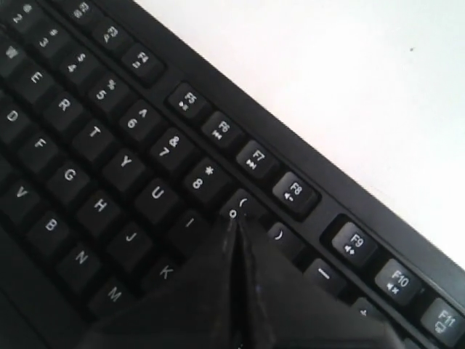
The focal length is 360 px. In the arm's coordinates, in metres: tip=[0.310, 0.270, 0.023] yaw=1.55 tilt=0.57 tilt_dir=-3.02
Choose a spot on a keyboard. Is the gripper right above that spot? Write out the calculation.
Keyboard: at (131, 145)
Going straight down, the gripper lands at: (239, 257)
Error right in the picture ~ -0.046 m
Error up in the picture ~ 0.045 m
Picture right, in the arm's axes = (cos(yaw), sin(yaw)) = (cos(1.55), sin(1.55)) = (0.021, 1.000)
Picture up, in the arm's axes = (-sin(yaw), cos(yaw)) = (-1.000, 0.021)
Move = error right * picture right + error up * picture up = -0.046 * (0.021, 1.000) + 0.045 * (-1.000, 0.021) = (-0.046, -0.045) m
New position = tip + move = (0.310, 0.270) + (-0.046, -0.045) = (0.264, 0.225) m
Length of the move = sqrt((-0.046)**2 + (-0.045)**2) = 0.064 m
Lined up (within 0.02 m)? 0.064 >= 0.02, so no
